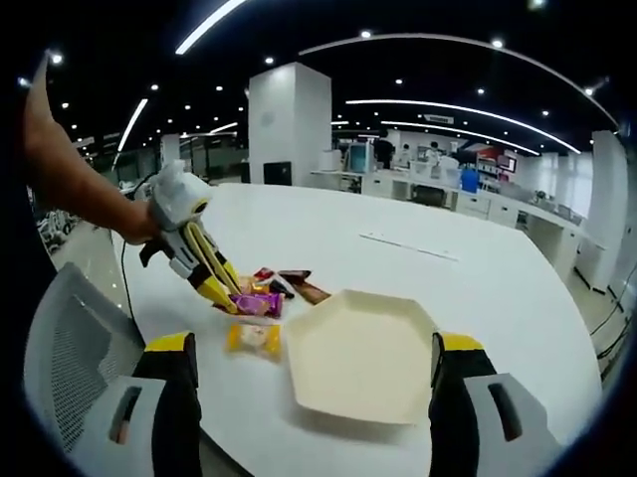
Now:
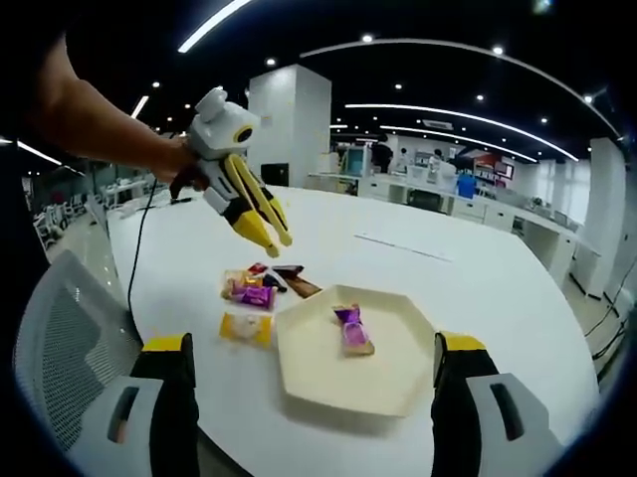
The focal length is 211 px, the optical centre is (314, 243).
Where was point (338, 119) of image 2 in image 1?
[339, 116]
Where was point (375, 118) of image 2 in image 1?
[376, 114]
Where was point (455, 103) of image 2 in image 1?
[456, 98]
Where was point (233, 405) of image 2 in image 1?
[244, 416]
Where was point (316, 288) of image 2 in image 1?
[324, 294]
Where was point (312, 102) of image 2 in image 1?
[312, 100]
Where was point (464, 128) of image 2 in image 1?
[465, 122]
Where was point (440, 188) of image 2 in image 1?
[443, 183]
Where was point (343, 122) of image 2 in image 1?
[344, 119]
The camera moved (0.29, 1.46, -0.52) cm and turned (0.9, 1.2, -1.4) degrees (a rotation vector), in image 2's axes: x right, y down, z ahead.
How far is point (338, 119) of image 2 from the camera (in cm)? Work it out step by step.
Same point in image 1: (339, 116)
Lens distortion: too large to triangulate
Depth ~ 542.7 cm
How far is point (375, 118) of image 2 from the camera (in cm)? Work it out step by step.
Same point in image 1: (376, 114)
Lens distortion: too large to triangulate
Depth ~ 529.8 cm
